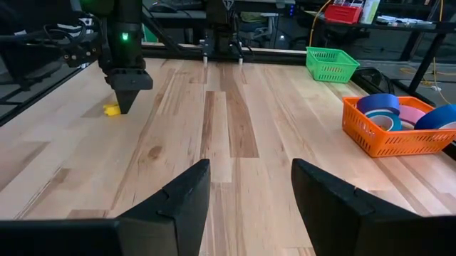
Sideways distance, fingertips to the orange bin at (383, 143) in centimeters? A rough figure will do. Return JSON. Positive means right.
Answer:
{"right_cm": 21}
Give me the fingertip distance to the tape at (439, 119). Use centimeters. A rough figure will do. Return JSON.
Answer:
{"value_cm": 37}
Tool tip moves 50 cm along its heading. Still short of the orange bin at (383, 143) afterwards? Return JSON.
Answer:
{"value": false}
